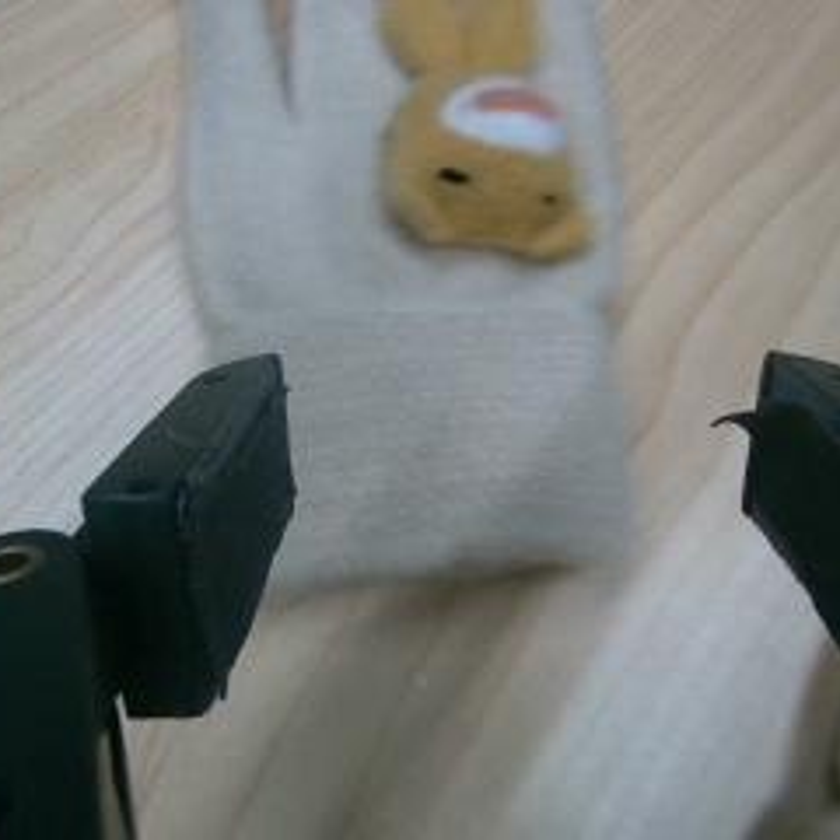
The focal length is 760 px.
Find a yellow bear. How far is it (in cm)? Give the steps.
Location: (481, 176)
Edges: (388, 131), (560, 127)
Apparent size = √((560 - 388)² + (131 - 127)²) = 172 px
True size ≈ 3.4 cm
Depth = focal length · true size / apparent size = 760 · 3.4 / 172 = 15.0 cm
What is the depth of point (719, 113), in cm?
19.7
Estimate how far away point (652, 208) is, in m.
0.182
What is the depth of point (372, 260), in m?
0.146
